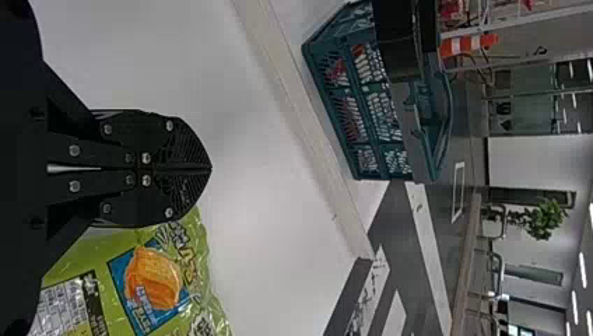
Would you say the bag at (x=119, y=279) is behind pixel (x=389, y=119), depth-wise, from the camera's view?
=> No
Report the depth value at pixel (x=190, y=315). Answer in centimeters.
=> About 27.7 centimeters from the camera.
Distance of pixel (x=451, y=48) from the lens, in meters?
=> Somewhere near 2.871 meters.
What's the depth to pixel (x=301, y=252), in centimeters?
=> That's 49.5 centimeters.
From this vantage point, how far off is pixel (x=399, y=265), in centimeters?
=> The depth is 316.9 centimeters.
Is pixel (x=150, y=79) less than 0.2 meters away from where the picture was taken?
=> No
